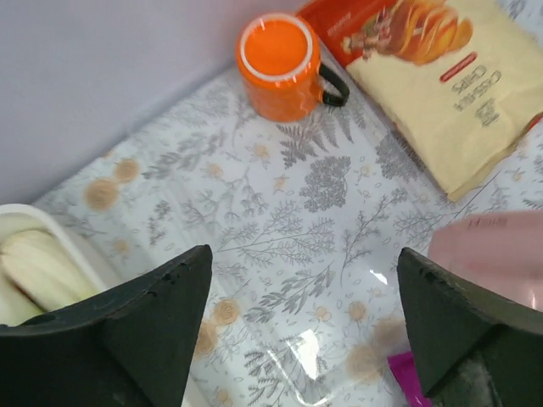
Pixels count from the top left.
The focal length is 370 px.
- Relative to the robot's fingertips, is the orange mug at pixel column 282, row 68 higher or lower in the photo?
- higher
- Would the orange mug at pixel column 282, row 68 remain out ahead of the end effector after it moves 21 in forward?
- no
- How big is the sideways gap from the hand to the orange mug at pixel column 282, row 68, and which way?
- 22 mm to the left
